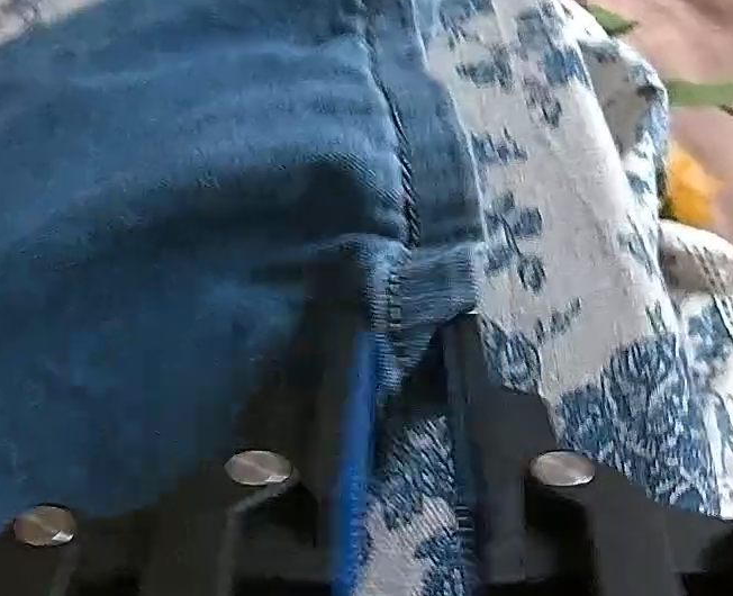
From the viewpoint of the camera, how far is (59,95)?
24.5 cm

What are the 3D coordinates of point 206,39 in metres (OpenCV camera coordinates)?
(-0.064, -0.099, 0.256)

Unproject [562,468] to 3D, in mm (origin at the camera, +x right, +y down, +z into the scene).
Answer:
(24, 22, 84)

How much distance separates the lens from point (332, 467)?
0.088 m

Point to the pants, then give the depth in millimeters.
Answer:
[20,208], 207 millimeters

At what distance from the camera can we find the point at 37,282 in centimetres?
18.3

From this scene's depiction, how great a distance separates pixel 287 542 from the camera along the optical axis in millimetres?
78

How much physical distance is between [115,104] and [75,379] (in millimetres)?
109

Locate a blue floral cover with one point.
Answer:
(560, 186)

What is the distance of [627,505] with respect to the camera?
0.077 meters

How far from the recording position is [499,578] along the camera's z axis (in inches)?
2.89

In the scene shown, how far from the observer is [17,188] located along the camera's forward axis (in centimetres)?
21.5

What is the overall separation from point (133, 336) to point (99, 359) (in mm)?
11

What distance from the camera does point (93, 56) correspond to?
0.846ft

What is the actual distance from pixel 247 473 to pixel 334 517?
12mm
